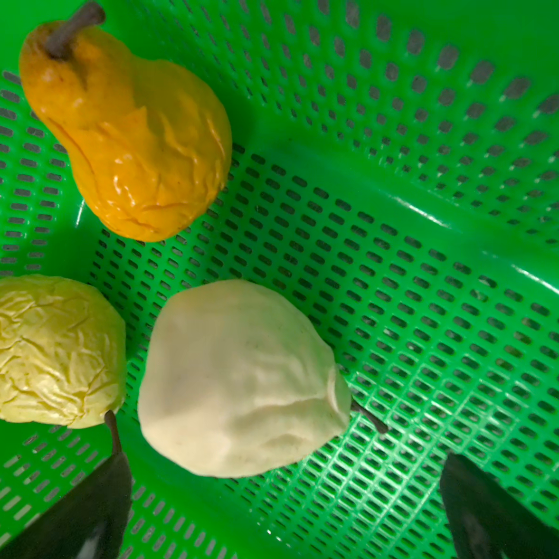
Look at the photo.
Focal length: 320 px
1. From the wrist cam's point of view, where is the green basket near [494, 194] relative to the gripper's aim, horizontally and vertically? [centimeters] Roughly is fine.
7 cm to the right, 7 cm up
2. how far till the fingertips are even with the green basket near [494, 194]
[centimeters] Roughly is fine.
about 5 cm
